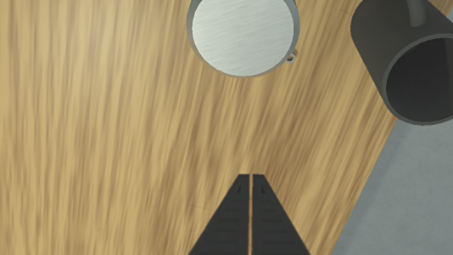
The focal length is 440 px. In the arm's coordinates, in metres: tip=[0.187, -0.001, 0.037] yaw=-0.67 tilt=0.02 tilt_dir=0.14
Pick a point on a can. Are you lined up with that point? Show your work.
Can: at (243, 8)
Where the gripper would land: (249, 37)
Offset right in the picture ~ -0.004 m
Offset up in the picture ~ 0.018 m
Picture right, in the arm's axes = (cos(yaw), sin(yaw)) = (cos(-0.67), sin(-0.67)) = (0.784, -0.621)
Picture up, in the arm's axes = (-sin(yaw), cos(yaw)) = (0.621, 0.784)
Move = offset right * picture right + offset up * picture up = -0.004 * (0.784, -0.621) + 0.018 * (0.621, 0.784) = (0.008, 0.017) m
Target = tip + move = (0.187, -0.001) + (0.008, 0.017) = (0.195, 0.016) m
Distance to move = sqrt(0.008**2 + 0.017**2) = 0.019 m
Lined up (within 0.02 m)? 0.019 < 0.02, so yes
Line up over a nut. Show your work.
Nut: at (292, 59)
Where the gripper would land: (249, 37)
Offset right in the picture ~ 0.039 m
Offset up in the picture ~ -0.072 m
Picture right, in the arm's axes = (cos(yaw), sin(yaw)) = (cos(-0.67), sin(-0.67)) = (0.784, -0.621)
Picture up, in the arm's axes = (-sin(yaw), cos(yaw)) = (0.621, 0.784)
Move = offset right * picture right + offset up * picture up = 0.039 * (0.784, -0.621) + (-0.072) * (0.621, 0.784) = (-0.014, -0.081) m
Target = tip + move = (0.187, -0.001) + (-0.014, -0.081) = (0.173, -0.082) m
Distance to move = sqrt((-0.014)**2 + (-0.081)**2) = 0.082 m
Already lined up (within 0.02 m)? 0.082 >= 0.02, so no
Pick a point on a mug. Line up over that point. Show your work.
Mug: at (427, 66)
Where the gripper would land: (249, 37)
Offset right in the picture ~ 0.147 m
Offset up in the picture ~ -0.060 m
Picture right, in the arm's axes = (cos(yaw), sin(yaw)) = (cos(-0.67), sin(-0.67)) = (0.784, -0.621)
Picture up, in the arm's axes = (-sin(yaw), cos(yaw)) = (0.621, 0.784)
Move = offset right * picture right + offset up * picture up = 0.147 * (0.784, -0.621) + (-0.060) * (0.621, 0.784) = (0.078, -0.138) m
Target = tip + move = (0.187, -0.001) + (0.078, -0.138) = (0.265, -0.139) m
Distance to move = sqrt(0.078**2 + (-0.138)**2) = 0.159 m
Already lined up (within 0.02 m)? 0.159 >= 0.02, so no
